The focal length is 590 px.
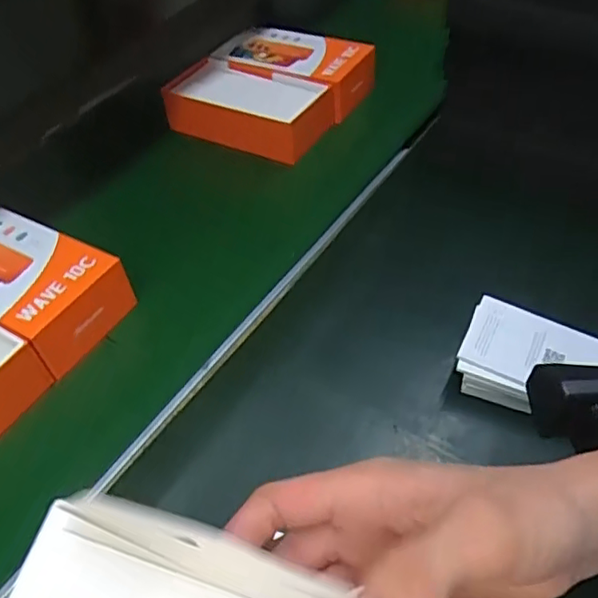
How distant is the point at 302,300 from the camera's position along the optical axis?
54.6 centimetres

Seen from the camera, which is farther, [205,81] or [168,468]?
[205,81]

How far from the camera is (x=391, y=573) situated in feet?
0.600

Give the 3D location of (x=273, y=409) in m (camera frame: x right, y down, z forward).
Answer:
(-0.020, 0.087, 0.467)

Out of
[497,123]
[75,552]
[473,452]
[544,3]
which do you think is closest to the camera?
[75,552]

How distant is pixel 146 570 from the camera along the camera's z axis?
0.685ft

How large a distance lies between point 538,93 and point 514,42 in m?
0.087

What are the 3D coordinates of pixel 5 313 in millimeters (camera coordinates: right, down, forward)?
(-233, 12, 470)

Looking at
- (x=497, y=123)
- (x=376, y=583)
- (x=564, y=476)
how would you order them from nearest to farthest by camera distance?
(x=376, y=583) < (x=564, y=476) < (x=497, y=123)

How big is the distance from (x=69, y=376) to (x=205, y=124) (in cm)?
34.9

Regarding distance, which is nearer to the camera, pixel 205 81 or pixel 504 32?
pixel 504 32

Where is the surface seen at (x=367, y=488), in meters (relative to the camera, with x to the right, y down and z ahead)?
(0.027, 0.074, 0.233)

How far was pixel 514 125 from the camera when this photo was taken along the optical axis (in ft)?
2.030

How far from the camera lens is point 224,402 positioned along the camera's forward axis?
1.527 ft

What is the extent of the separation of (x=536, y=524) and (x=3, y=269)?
0.458 metres

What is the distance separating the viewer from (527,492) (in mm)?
217

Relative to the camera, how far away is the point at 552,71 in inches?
20.20

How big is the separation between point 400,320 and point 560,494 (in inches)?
12.38

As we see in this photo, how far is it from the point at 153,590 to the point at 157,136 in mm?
665

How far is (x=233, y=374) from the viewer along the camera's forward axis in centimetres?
48.7

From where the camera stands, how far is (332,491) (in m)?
0.238

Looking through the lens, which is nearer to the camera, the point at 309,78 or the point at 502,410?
the point at 502,410

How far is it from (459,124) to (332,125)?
0.491ft
